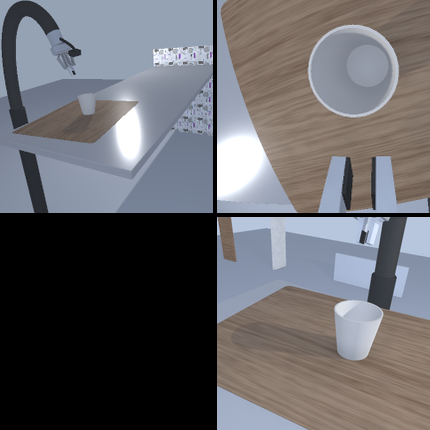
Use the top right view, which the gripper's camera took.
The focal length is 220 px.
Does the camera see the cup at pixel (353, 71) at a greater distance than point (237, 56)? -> No.
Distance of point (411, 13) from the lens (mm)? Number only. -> 253
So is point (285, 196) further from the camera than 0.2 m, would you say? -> Yes.
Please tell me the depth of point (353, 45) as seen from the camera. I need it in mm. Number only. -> 270
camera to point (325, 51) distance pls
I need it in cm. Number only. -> 23
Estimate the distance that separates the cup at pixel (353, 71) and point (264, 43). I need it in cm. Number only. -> 16
